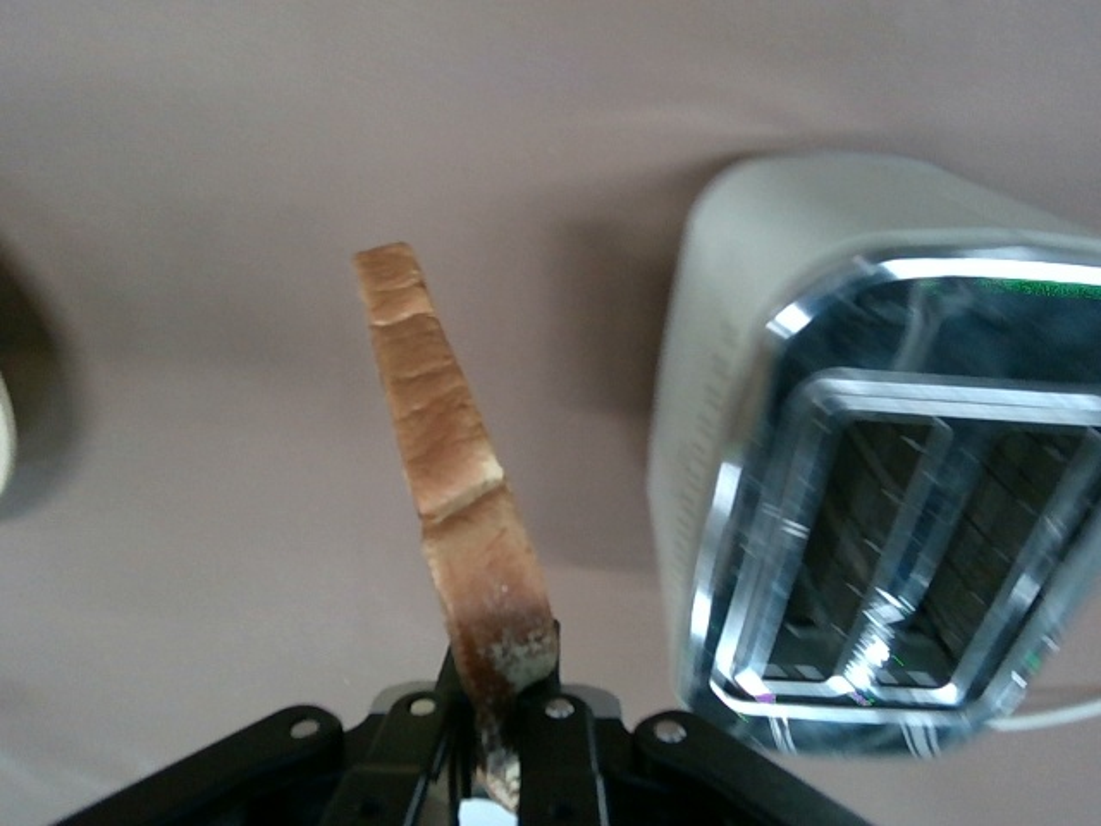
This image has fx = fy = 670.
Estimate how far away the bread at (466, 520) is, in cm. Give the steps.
Physical size: about 1.8 cm
Opposite edges: (422, 533), (514, 507)
Apparent size = sqrt((514 - 422)^2 + (533 - 507)^2) = 96 px
Distance = focal length * physical size / apparent size = 670 * 1.8 / 96 = 12.6 cm
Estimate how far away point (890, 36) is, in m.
0.318
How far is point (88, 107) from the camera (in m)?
0.345
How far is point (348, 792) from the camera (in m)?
0.089
